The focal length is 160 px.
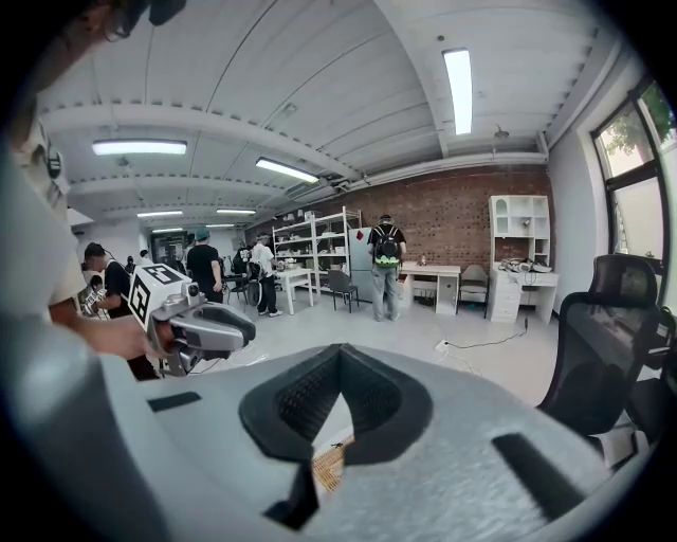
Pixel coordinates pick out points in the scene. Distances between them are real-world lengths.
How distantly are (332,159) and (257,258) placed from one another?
241.7 cm

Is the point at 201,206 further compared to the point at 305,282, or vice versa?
the point at 201,206

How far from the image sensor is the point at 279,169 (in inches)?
92.85

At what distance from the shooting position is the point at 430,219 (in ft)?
9.357

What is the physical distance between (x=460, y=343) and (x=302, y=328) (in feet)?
7.414

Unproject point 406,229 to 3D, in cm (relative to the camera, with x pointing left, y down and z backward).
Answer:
(-141.1, -72.5, -317.2)

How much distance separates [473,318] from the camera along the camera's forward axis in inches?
81.90

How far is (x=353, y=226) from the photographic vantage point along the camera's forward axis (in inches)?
154.47

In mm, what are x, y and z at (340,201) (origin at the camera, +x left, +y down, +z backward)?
(-4, -1653, -4083)

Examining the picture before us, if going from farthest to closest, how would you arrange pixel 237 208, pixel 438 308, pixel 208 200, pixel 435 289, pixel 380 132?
1. pixel 237 208
2. pixel 208 200
3. pixel 435 289
4. pixel 438 308
5. pixel 380 132

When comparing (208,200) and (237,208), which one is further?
(237,208)

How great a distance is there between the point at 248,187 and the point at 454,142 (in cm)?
458.2

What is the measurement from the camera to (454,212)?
2548 millimetres

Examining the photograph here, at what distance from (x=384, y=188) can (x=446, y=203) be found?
4.499ft

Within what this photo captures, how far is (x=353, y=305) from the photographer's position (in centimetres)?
324.9

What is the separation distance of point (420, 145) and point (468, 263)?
2350 mm

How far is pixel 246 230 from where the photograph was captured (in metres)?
5.985

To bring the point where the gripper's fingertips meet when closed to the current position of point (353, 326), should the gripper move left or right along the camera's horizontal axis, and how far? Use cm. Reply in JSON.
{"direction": "right", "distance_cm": 22.5}

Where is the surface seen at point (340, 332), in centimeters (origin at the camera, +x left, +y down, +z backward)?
(-0.2, 102.0, -221.7)

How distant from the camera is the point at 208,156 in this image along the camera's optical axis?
1.955 metres

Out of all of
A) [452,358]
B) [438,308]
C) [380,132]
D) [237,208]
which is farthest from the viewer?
[237,208]

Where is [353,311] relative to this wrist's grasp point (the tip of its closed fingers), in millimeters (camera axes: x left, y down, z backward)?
(-271, 867, -2832)

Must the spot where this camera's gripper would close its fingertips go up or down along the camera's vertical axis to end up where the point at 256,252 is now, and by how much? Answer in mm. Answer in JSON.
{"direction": "up", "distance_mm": 258}

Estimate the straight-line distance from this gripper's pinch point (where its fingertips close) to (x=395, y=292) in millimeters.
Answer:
2457

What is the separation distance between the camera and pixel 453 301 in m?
2.504

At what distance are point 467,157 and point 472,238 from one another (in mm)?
1437

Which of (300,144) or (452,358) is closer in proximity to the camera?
(452,358)
